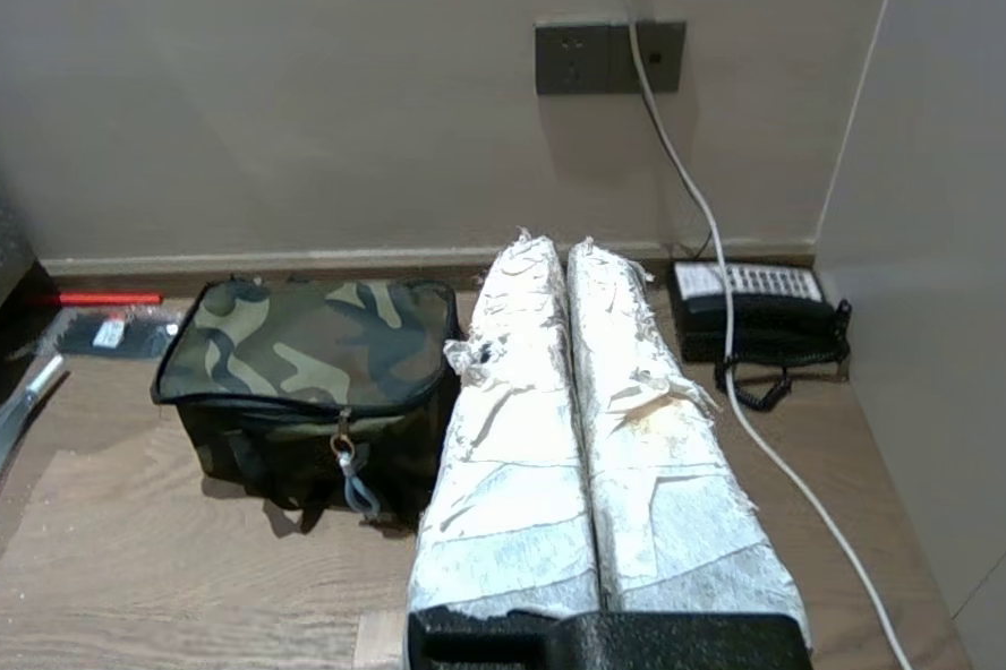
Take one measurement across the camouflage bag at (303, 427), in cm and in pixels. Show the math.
Physical size ≈ 25.8 cm
Edges: (302, 508), (307, 284)
Apparent size = √((307 - 302)² + (508 - 284)²) = 224 px
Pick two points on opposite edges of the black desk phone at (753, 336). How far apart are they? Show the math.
Physical size ≈ 21.1 cm
Edges: (678, 334), (845, 339)
Apparent size = √((845 - 678)² + (339 - 334)²) = 167 px
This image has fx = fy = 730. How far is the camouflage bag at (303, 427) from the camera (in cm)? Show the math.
Depth = focal length × physical size / apparent size = 730 × 25.8 / 224 = 84.1 cm
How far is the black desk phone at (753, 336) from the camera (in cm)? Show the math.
Depth = focal length × physical size / apparent size = 730 × 21.1 / 167 = 92.2 cm
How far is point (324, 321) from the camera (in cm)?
82.2
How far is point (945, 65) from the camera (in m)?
0.712
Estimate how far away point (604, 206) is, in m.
1.009
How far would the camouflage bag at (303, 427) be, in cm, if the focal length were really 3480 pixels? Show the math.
Depth = focal length × physical size / apparent size = 3480 × 25.8 / 224 = 400.8 cm
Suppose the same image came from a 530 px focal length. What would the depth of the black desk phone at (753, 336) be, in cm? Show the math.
Depth = focal length × physical size / apparent size = 530 × 21.1 / 167 = 67.0 cm
